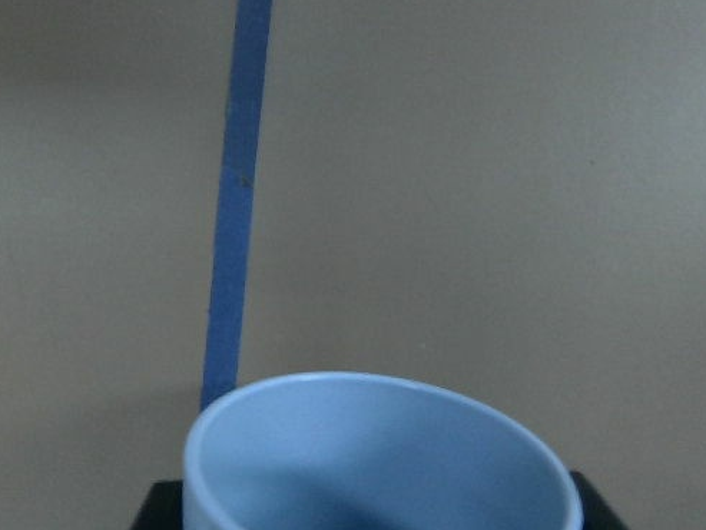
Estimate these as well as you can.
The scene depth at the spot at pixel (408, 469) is 163 millimetres.
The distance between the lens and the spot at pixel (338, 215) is 201 millimetres.
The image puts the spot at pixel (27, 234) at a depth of 188 millimetres.
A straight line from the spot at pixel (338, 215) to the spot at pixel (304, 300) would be 28 millimetres long.
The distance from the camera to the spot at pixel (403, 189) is 204 millimetres.
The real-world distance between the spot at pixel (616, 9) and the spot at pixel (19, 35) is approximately 180 millimetres.
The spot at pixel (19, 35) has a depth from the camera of 186 millimetres.
